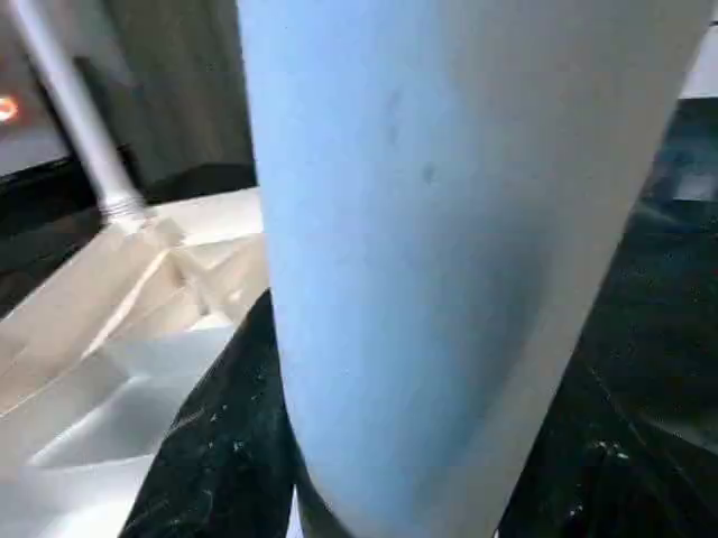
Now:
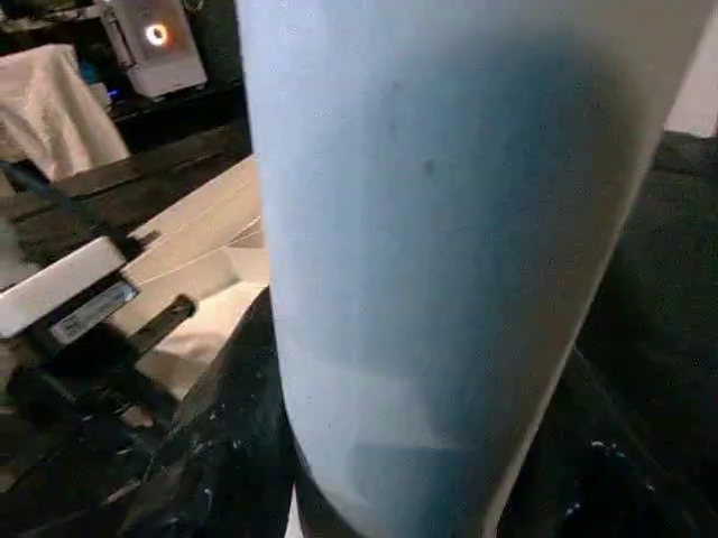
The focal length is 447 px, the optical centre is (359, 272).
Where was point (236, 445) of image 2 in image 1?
on the gripper
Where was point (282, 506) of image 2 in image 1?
on the gripper
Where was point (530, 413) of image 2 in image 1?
on the gripper
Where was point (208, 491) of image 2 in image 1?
on the gripper
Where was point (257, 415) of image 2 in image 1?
on the gripper
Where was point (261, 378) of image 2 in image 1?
on the gripper
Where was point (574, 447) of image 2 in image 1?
on the gripper
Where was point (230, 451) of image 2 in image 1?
on the gripper
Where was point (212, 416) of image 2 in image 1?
on the gripper
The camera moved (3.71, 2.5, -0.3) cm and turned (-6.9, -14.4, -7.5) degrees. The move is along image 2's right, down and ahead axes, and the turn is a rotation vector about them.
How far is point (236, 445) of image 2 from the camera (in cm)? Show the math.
Match in image 1: it moves with the camera, so can't triangulate
Estimated depth ~ 5.8 cm
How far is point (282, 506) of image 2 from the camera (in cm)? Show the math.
Match in image 1: it moves with the camera, so can't triangulate
Estimated depth ~ 7.2 cm
